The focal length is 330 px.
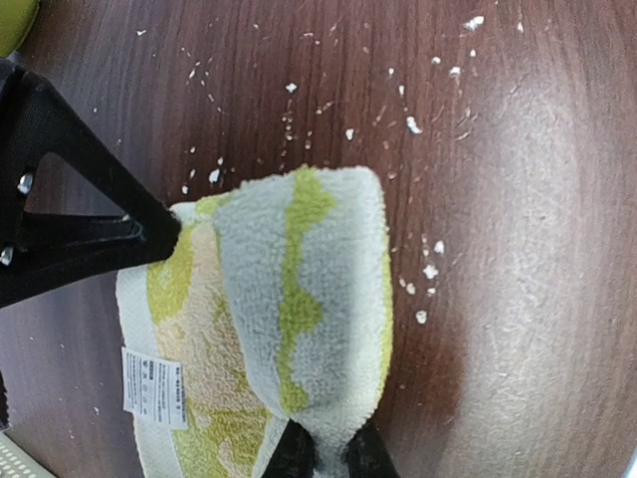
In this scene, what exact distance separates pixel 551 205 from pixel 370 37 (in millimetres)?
84

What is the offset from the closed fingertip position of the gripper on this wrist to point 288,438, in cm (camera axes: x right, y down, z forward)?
(-1.1, -0.6, -2.0)

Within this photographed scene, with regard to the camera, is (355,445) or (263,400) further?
(263,400)

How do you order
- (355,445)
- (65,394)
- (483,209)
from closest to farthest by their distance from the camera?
(355,445), (483,209), (65,394)

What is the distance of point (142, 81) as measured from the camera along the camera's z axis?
0.132 m

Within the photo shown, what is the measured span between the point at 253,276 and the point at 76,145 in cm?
6.5

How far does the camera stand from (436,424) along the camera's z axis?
105 mm

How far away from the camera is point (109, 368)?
15.1 centimetres

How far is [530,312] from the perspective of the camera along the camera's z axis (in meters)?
0.094

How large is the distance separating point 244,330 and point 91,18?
22.4 cm

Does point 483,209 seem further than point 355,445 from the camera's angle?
Yes

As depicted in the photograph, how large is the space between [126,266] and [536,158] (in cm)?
14.2

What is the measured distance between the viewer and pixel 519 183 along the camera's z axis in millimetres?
93

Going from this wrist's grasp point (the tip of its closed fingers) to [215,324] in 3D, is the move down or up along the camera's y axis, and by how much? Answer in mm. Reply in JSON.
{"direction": "up", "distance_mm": 27}

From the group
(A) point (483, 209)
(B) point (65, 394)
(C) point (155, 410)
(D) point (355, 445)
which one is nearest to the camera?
(D) point (355, 445)

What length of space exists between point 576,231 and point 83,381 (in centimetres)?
26.3

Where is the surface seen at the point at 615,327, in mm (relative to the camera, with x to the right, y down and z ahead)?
(100, 27, 84)

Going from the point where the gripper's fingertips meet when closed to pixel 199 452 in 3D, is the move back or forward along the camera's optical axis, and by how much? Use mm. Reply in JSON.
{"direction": "forward", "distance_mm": 20}

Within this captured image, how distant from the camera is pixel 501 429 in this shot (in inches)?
3.86

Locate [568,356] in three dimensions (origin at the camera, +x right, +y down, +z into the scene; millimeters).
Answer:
(83, 37, 90)

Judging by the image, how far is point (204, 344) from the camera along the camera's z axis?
0.110 meters

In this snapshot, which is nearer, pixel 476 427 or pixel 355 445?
pixel 355 445

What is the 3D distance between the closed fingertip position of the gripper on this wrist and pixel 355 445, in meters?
0.022

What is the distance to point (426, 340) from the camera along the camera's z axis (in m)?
0.104

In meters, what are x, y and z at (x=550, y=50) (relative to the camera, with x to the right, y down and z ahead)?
(0.078, -0.069, 0.084)

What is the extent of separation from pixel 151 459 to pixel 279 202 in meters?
0.137

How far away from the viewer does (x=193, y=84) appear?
12.3cm
